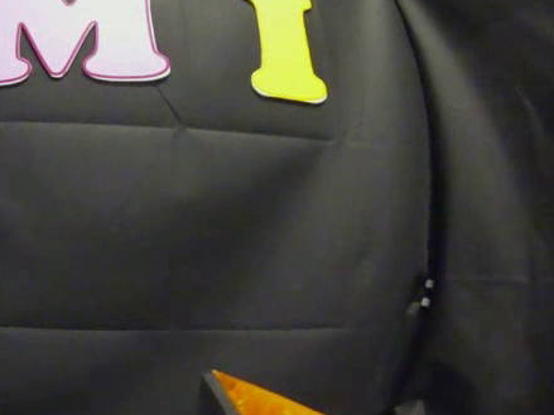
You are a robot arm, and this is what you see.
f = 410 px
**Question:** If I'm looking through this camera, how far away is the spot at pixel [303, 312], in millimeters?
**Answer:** That's 733 millimeters.

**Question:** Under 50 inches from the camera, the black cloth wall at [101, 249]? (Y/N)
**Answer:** Y

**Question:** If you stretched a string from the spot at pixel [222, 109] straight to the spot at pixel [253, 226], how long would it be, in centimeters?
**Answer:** approx 23.4 centimeters

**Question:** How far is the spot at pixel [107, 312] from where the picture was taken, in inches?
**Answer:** Approximately 23.3 inches.

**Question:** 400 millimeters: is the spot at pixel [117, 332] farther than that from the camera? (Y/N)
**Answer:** Y

